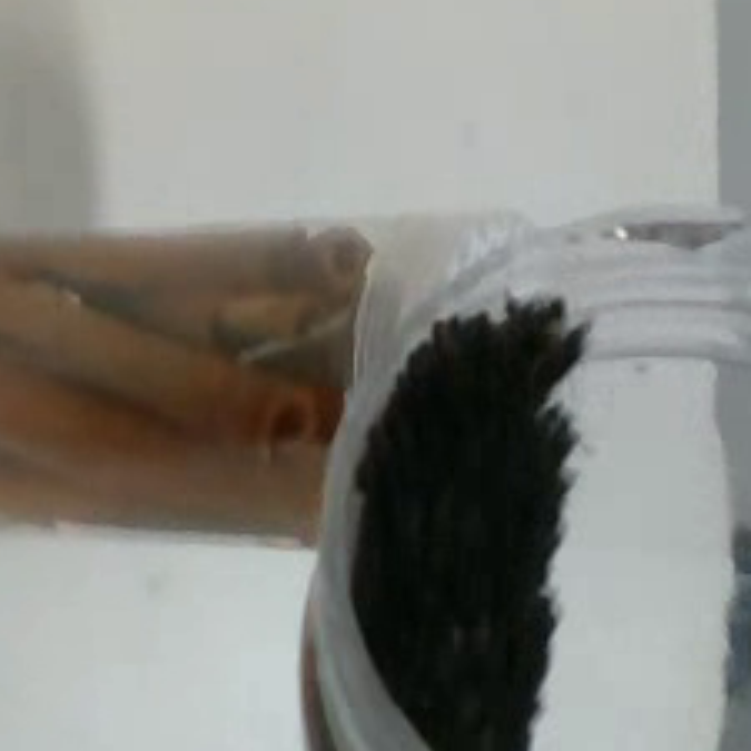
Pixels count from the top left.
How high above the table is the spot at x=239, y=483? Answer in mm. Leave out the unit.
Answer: 75
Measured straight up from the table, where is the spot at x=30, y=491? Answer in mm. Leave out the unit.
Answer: 24
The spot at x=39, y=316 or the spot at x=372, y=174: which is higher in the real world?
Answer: spot at x=39, y=316
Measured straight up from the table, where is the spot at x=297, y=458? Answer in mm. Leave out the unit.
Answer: 89
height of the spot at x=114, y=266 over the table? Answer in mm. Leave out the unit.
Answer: 43
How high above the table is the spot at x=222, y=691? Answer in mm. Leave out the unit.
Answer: 0
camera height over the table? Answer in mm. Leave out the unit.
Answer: 276
